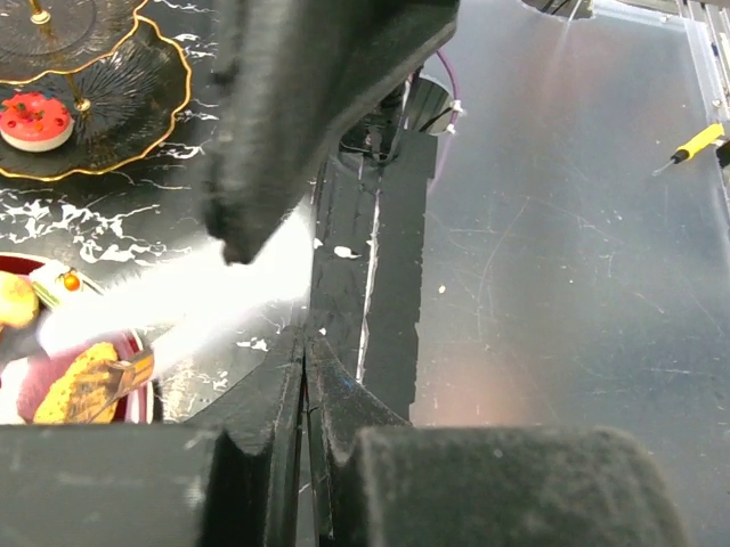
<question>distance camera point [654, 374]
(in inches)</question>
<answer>about 21in</answer>
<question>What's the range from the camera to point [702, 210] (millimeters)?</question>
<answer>about 647mm</answer>
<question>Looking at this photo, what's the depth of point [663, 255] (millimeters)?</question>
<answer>about 603mm</answer>
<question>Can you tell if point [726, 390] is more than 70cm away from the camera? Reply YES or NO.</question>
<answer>NO</answer>
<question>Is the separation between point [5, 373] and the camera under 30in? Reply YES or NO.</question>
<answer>YES</answer>
